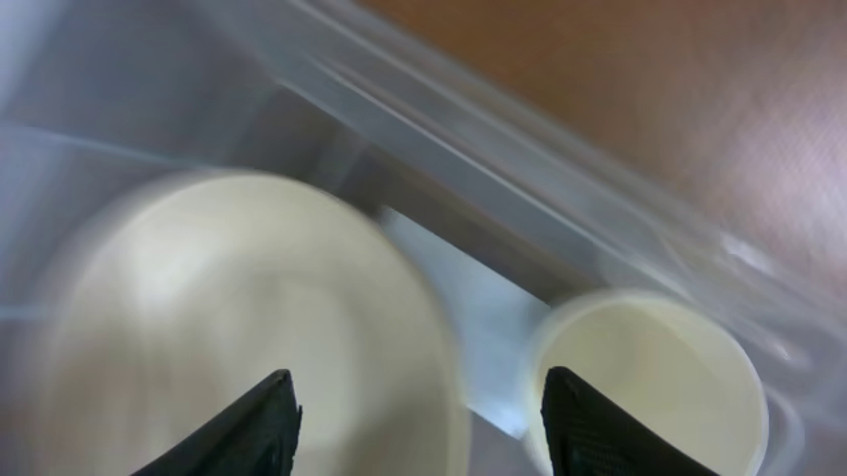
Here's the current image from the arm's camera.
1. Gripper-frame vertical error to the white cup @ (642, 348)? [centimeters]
down 8.3 cm
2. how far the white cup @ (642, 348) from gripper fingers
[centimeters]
around 18.3 cm
